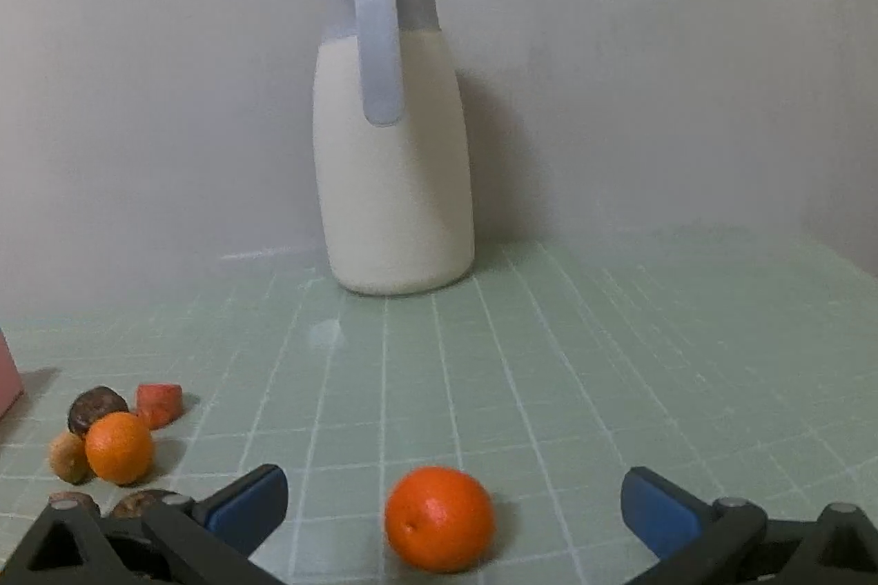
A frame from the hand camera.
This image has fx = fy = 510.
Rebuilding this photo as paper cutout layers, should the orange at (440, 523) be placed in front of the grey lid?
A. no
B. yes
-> B
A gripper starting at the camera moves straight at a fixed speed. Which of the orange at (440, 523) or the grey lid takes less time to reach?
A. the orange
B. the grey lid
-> A
